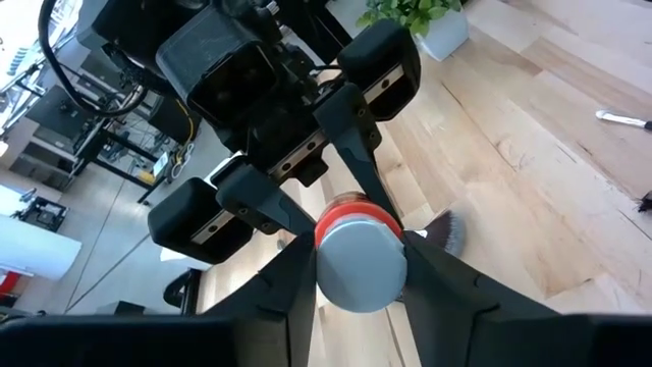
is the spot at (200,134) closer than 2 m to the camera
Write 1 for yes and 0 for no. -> 0
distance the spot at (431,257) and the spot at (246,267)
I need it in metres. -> 0.502 m
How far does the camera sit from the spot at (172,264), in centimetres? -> 291.2 cm
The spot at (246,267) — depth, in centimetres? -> 54.5 cm
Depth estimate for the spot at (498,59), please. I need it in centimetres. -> 40.0 cm
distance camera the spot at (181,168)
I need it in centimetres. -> 429.9 cm
